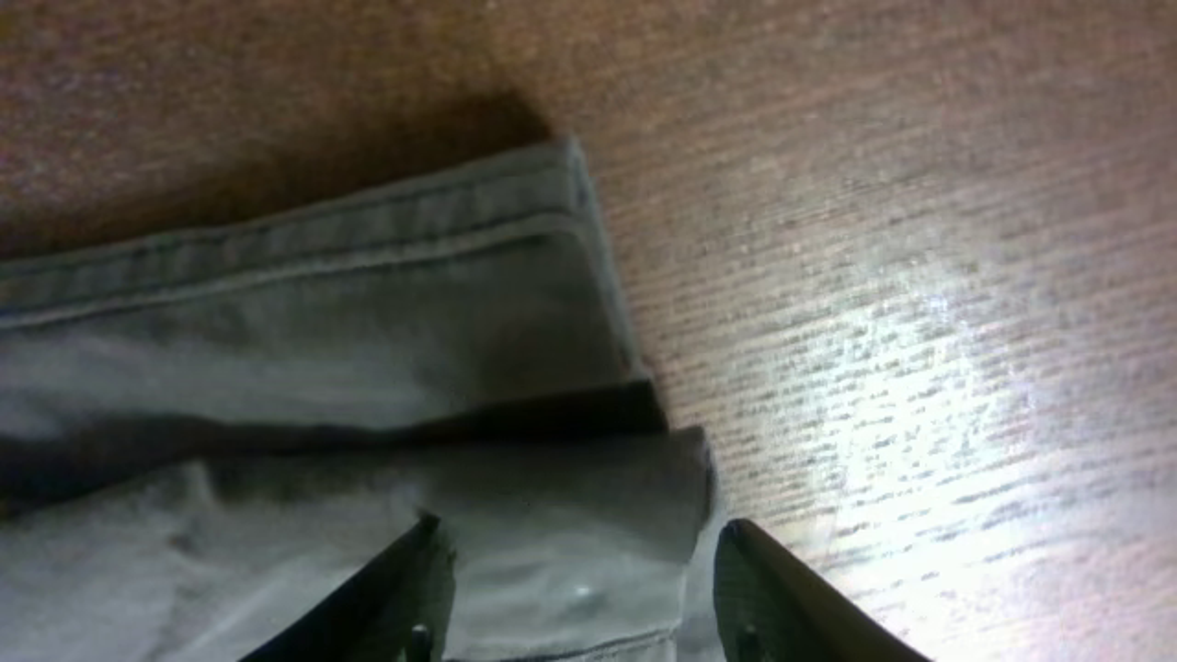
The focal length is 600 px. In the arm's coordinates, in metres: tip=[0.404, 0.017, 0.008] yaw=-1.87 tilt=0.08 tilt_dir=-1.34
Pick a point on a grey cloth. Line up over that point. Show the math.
Grey cloth: pixel (381, 311)
Going straight down, the gripper lands at: (579, 521)
Offset right in the picture ≈ -0.030 m
Offset up in the picture ≈ 0.036 m
Picture right, in the arm's axes = (cos(yaw), sin(yaw)) = (cos(-1.87), sin(-1.87)) = (-0.295, -0.956)
Picture up, in the arm's axes = (-sin(yaw), cos(yaw)) = (0.956, -0.295)
Move = offset right * picture right + offset up * picture up = -0.030 * (-0.295, -0.956) + 0.036 * (0.956, -0.295) = (0.043, 0.018) m
Goal = tip + move = (0.404, 0.017) + (0.043, 0.018) = (0.447, 0.035) m
Distance to move = sqrt(0.043^2 + 0.018^2) = 0.047 m
Already lined up (within 0.02 m)? 0.047 >= 0.02, so no
